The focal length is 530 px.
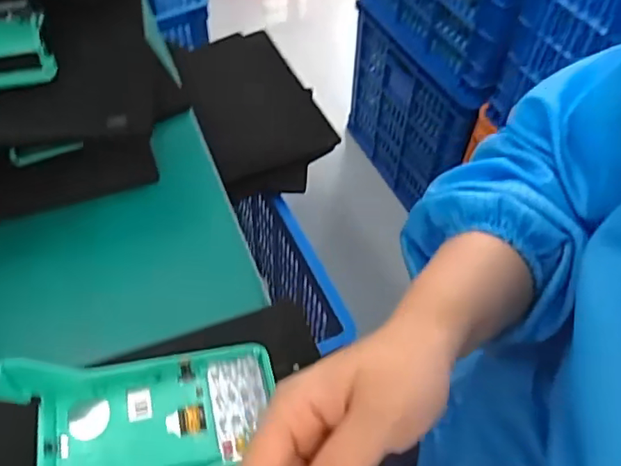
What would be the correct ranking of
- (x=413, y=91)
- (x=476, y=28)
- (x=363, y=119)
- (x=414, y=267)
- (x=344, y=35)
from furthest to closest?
(x=344, y=35) → (x=363, y=119) → (x=413, y=91) → (x=476, y=28) → (x=414, y=267)

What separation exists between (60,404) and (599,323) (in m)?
0.31

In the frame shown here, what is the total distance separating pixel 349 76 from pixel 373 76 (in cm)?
55.5

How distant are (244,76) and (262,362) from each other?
816 millimetres

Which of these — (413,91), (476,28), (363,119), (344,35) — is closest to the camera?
(476,28)

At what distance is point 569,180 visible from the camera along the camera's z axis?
36.5 cm

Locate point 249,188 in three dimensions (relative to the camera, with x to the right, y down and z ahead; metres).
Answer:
(-0.104, -0.072, 0.879)

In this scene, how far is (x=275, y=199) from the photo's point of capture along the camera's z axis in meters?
0.92

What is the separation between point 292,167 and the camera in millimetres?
910

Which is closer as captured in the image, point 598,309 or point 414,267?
point 598,309

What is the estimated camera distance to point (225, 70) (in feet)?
3.45

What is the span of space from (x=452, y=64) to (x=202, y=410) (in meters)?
0.94

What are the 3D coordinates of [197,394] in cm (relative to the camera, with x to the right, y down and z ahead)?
(-7.5, 10.6, 33.5)

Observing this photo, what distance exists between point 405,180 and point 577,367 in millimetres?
1138

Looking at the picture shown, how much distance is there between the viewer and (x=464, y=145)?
111.4 cm

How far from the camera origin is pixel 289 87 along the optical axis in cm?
103.5

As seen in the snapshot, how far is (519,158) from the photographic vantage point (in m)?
0.38

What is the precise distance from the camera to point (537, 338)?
0.35 metres

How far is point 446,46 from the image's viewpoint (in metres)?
1.10

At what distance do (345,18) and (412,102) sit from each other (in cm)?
92.8

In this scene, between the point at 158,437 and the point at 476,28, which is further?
the point at 476,28

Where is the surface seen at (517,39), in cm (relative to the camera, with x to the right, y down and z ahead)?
(31.6, -29.9, 91.3)

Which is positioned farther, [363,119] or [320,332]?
[363,119]
